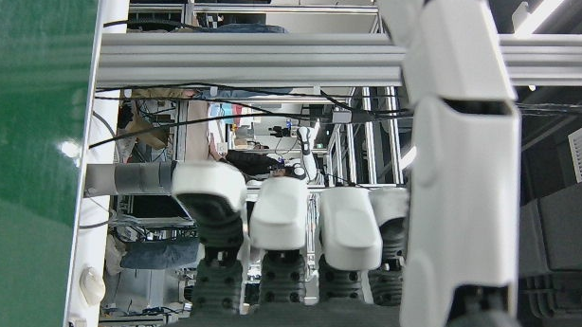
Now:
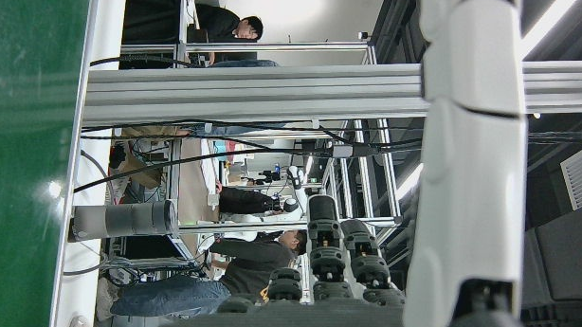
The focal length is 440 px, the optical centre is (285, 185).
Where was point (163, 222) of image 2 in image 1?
[170, 182]
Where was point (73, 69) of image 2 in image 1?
[85, 32]
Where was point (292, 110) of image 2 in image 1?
[296, 76]
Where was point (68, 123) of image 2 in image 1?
[80, 84]
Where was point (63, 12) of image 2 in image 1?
out of view
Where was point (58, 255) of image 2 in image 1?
[76, 203]
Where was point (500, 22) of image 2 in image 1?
moved
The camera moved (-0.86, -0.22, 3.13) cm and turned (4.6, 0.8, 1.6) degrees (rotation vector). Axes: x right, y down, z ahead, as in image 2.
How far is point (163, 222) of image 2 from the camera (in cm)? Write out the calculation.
Match in image 1: (170, 182)
Lens distortion: small
Without the rotation = (170, 182) rotated by (-4.6, -0.8, -1.6) degrees = (164, 221)
Parallax in x = 164 - 163 = 1 px, too small to triangulate
Depth by eye ≈ 92.7 cm
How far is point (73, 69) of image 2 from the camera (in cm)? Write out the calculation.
Match in image 1: (85, 32)
Lens distortion: small
Without the rotation = (85, 32) rotated by (-4.6, -0.8, -1.6) degrees = (79, 75)
Parallax in x = 79 - 73 = 6 px, too small to triangulate
Depth by eye ≈ 32.0 cm
